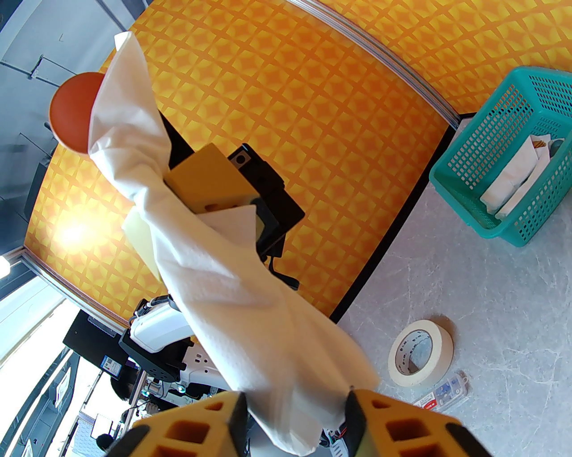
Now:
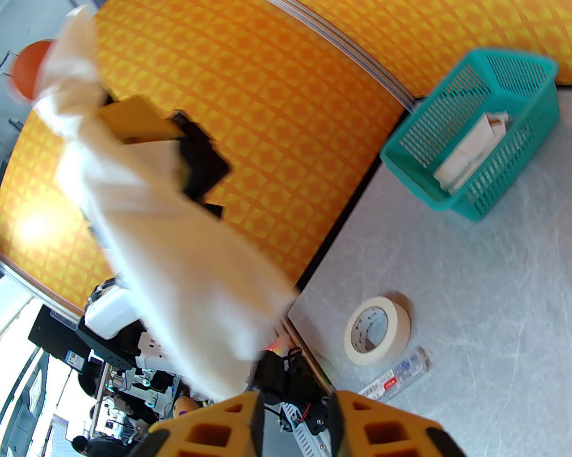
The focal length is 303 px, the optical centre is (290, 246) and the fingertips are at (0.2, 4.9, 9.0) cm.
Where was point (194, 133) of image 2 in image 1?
[262, 174]
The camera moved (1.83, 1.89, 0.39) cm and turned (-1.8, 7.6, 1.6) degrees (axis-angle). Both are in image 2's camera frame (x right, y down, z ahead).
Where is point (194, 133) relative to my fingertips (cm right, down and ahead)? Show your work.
Same point in image 1: (262, 174)
Lens distortion: too large to triangulate
Estimated depth ~ 18.0 cm
Right of the camera ~ -6.3 cm
Down from the camera ~ -7.4 cm
From the fingertips = (right, down, depth) - fingertips = (-6.3, -7.4, 18.0) - (0.2, 4.9, 9.0) = (-6.5, -12.3, 9.0) cm
Between the fingers? no
